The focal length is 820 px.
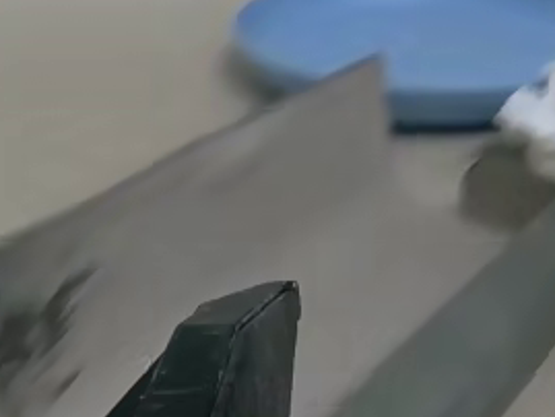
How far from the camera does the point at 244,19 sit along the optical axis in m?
0.43

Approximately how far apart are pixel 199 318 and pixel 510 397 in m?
0.12

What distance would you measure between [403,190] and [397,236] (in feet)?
0.10

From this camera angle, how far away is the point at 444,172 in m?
0.31

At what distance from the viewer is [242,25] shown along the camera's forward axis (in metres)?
0.42

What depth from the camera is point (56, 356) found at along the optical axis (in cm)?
21.1

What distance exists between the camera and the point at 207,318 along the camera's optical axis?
0.09m

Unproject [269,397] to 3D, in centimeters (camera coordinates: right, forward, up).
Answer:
(-0.1, 8.7, -2.0)

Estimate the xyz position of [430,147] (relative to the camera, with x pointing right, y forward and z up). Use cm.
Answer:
(6.2, 32.8, 2.5)

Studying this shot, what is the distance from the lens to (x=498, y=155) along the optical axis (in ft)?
1.00

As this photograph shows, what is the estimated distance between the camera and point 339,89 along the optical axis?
0.26m

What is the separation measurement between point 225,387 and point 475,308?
0.13m

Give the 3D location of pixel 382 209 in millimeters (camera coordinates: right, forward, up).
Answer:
(37, 281, 0)

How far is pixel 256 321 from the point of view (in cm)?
8.6

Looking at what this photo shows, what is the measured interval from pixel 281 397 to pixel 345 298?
14.9 centimetres

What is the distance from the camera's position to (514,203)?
27.7cm
